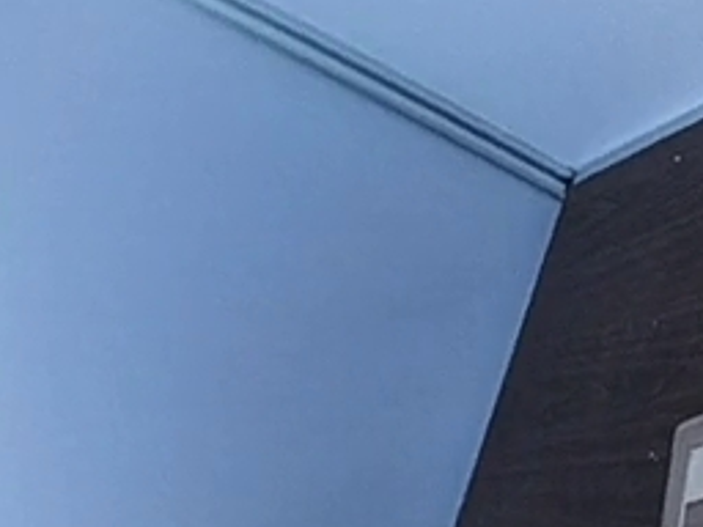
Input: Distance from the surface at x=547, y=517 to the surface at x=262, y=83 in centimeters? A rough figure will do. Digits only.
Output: 50
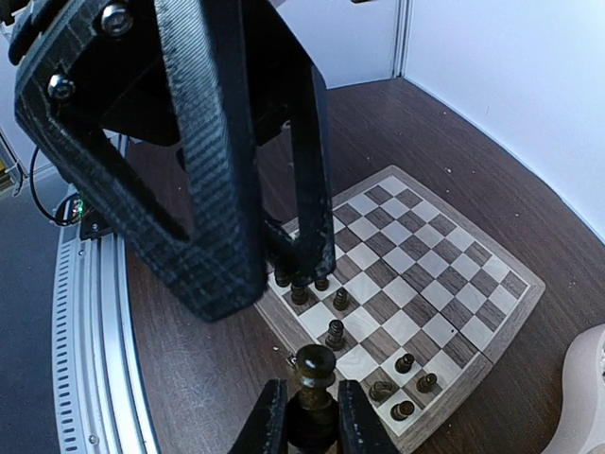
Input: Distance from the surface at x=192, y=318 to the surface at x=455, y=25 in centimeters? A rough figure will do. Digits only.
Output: 76
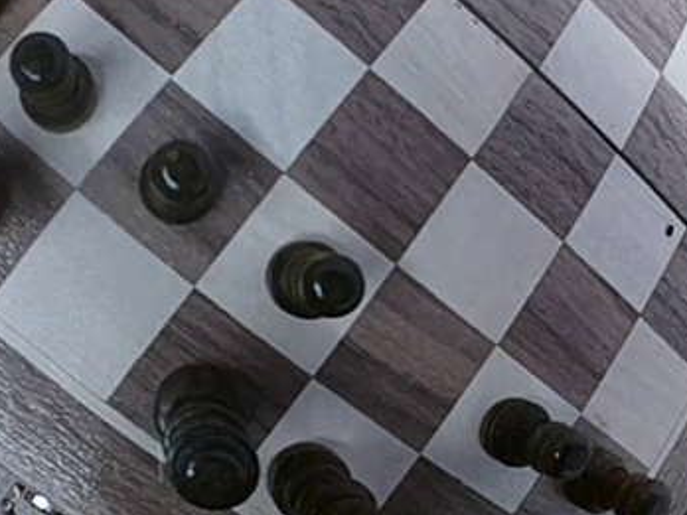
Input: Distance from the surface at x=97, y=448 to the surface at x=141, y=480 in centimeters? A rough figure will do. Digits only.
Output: 1
